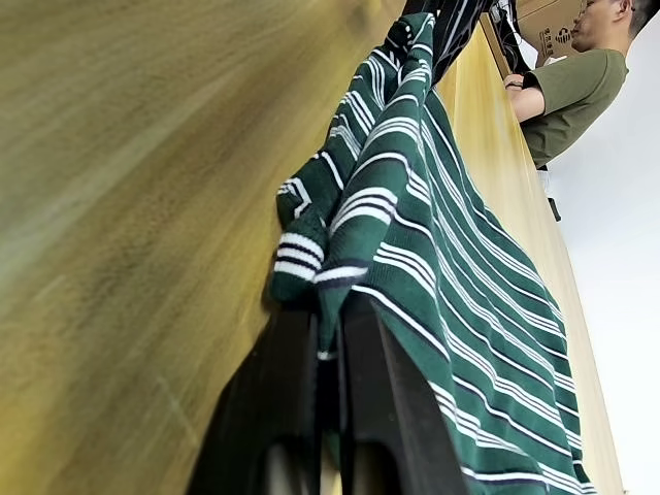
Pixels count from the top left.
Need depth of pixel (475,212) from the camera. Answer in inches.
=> Around 10.0 inches.
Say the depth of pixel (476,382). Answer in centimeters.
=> Somewhere near 16.0 centimeters.
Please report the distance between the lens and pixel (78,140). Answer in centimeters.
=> The depth is 6.8 centimeters.
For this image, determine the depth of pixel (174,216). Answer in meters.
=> 0.080 meters.
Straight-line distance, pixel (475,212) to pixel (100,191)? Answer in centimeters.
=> Around 25.3 centimeters.
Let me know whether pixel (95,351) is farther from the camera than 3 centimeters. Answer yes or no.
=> Yes.
